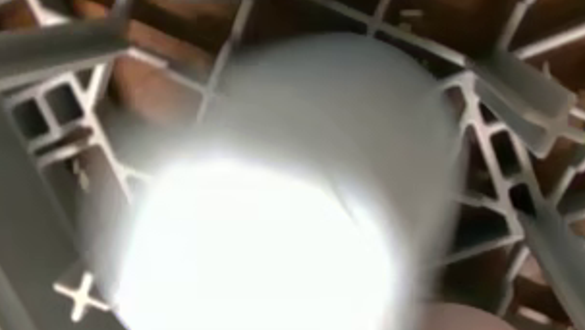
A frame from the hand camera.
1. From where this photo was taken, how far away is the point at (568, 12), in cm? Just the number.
19.1
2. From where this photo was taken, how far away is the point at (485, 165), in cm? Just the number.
19.7
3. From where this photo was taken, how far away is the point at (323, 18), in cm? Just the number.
19.6
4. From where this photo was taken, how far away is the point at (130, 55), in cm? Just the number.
20.0
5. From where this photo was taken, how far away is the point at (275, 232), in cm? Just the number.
10.6
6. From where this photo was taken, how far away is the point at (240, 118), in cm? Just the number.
11.8
